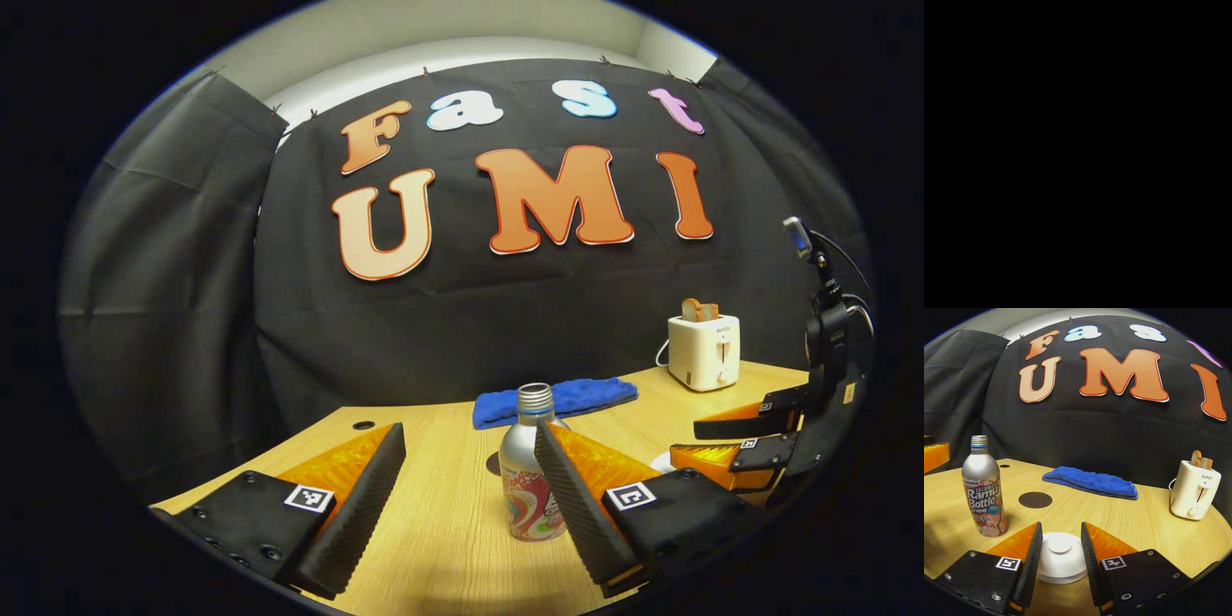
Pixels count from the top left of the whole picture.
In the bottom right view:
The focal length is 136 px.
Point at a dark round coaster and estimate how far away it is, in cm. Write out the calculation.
Location: (1034, 499)
Edge pixels: (1018, 499), (1052, 499)
Size in the image = 1052 − 1018 = 34 px
Physical size ≈ 9.7 cm
Distance from the camera = focal length × physical size ÷ size in the image = 136 × 9.7 ÷ 34 = 38.8 cm
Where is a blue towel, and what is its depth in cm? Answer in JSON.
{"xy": [1090, 482], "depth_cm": 46.4}
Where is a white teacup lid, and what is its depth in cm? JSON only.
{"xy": [1060, 557], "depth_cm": 10.1}
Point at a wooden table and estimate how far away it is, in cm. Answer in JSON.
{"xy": [1148, 522], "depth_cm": 25.7}
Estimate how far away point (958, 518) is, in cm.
23.2
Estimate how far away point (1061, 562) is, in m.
0.10
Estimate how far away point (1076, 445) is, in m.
0.58
